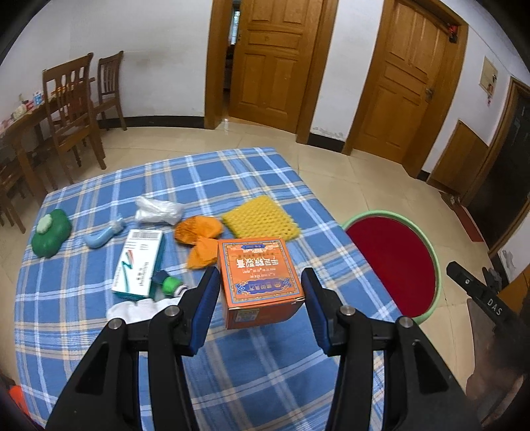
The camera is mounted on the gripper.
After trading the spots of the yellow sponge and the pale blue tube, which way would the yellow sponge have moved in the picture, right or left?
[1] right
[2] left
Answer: [2]
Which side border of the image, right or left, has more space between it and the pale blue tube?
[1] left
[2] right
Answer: [2]
